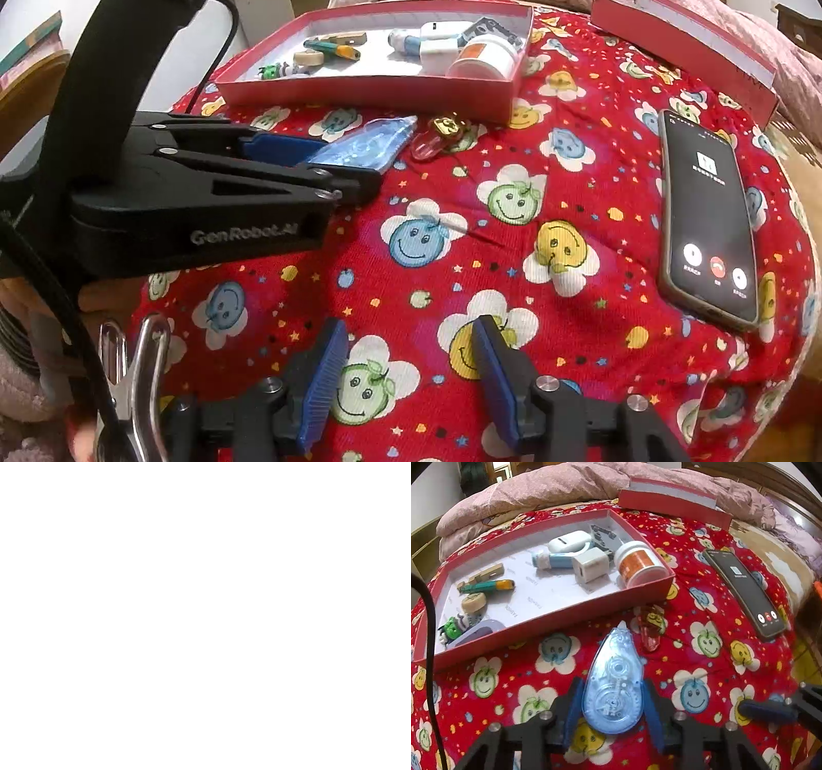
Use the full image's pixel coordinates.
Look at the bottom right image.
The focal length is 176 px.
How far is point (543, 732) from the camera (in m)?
0.07
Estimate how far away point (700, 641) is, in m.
0.15
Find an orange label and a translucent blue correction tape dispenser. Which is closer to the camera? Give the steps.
Orange label: at (639, 563), depth ≈ 13.6 cm
Translucent blue correction tape dispenser: at (614, 680), depth ≈ 11.4 cm
Compare the depths: 11.4 < 13.6
Answer: translucent blue correction tape dispenser
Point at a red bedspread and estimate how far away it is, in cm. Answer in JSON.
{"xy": [690, 659], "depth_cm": 13.8}
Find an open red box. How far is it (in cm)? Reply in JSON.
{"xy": [562, 611], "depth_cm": 12.3}
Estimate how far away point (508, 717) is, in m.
0.11
